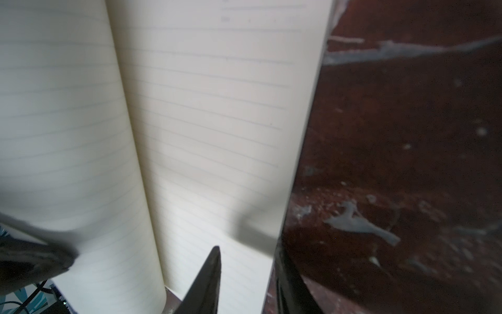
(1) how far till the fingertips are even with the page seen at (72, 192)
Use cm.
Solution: 0.5
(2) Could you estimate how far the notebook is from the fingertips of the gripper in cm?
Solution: 9.2
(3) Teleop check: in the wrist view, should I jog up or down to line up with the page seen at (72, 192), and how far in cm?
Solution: up 3.4
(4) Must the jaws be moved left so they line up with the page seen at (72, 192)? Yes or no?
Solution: yes
